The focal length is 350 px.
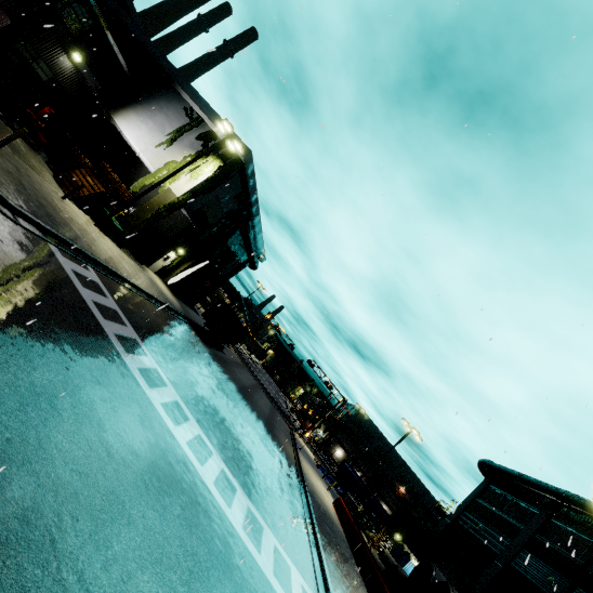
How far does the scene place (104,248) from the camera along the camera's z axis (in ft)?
57.0

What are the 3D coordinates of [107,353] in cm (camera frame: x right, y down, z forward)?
(-537, 157, 957)

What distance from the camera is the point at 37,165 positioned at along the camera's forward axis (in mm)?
17054

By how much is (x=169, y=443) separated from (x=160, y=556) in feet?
11.8

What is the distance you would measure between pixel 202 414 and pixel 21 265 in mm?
8712

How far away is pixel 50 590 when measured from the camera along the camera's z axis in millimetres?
3859

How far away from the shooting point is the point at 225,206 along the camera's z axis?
2808cm

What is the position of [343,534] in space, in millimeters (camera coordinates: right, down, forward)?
(3123, 16432, 25341)

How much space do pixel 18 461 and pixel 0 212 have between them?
8024mm

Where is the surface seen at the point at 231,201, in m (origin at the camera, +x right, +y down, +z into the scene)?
(-5.57, -7.97, 28.11)

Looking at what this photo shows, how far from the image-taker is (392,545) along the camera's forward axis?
35.5 metres

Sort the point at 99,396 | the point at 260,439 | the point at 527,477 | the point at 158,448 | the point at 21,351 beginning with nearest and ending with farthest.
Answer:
the point at 21,351
the point at 99,396
the point at 158,448
the point at 260,439
the point at 527,477

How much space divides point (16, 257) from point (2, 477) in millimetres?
6348

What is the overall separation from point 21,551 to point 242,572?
5999mm

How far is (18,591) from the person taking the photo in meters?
3.55

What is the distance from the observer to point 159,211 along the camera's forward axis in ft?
71.2

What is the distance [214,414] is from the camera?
1604 centimetres

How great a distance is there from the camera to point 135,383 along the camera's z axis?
9.97 meters

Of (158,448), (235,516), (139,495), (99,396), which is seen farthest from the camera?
(235,516)

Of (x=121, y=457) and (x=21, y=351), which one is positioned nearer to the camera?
(x=21, y=351)

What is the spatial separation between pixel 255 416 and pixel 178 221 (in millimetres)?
16516

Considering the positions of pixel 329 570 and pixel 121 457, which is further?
pixel 329 570
